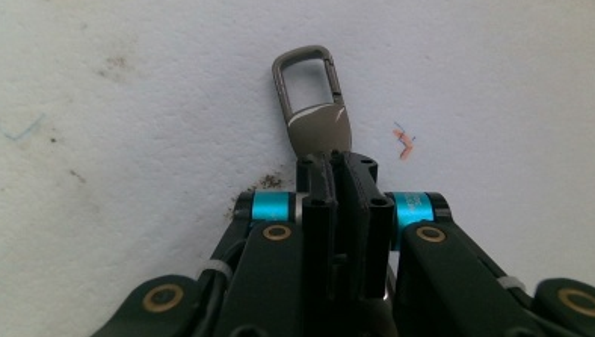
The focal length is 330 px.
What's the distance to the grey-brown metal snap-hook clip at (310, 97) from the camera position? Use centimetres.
12.1 cm

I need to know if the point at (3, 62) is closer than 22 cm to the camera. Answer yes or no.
yes

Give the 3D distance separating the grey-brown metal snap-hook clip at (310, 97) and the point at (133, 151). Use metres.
0.066 m

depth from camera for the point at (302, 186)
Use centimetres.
9.2 cm

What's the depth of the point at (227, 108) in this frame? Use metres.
0.120 m

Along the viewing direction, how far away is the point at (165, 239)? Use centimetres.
11.3 cm

